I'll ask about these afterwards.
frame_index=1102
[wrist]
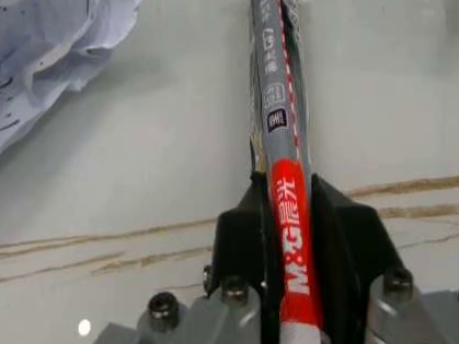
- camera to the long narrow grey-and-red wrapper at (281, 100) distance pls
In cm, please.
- 13cm
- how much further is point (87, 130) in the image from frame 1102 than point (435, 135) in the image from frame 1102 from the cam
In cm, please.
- 3cm
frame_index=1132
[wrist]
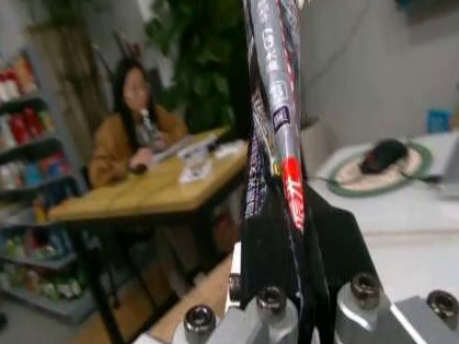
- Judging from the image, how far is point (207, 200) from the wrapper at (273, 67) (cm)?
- 109cm
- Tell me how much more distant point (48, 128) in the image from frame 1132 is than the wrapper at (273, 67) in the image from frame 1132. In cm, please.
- 252cm
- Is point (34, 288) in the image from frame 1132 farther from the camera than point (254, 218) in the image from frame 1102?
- Yes
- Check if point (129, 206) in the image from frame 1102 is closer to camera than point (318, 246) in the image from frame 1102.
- No
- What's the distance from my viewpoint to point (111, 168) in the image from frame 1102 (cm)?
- 16cm
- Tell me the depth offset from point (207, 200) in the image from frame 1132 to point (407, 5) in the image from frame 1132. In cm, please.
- 83cm
